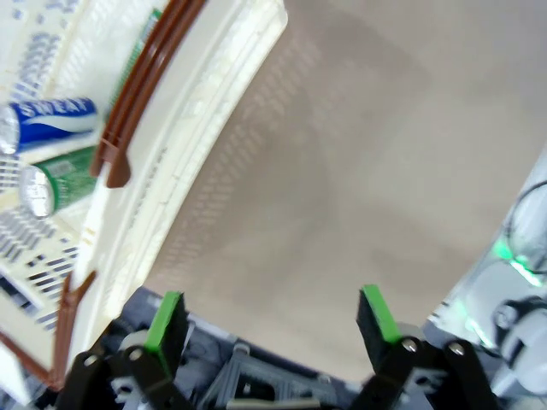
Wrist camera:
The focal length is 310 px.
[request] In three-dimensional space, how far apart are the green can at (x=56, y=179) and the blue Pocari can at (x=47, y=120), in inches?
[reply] 2.8 in
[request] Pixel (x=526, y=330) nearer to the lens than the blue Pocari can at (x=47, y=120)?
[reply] no
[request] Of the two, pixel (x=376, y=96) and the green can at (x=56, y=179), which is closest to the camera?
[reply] the green can at (x=56, y=179)
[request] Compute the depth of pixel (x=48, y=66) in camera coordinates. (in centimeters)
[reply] 28.1 cm
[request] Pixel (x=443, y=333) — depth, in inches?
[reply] 21.1 in
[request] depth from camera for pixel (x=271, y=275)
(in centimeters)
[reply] 36.9 cm
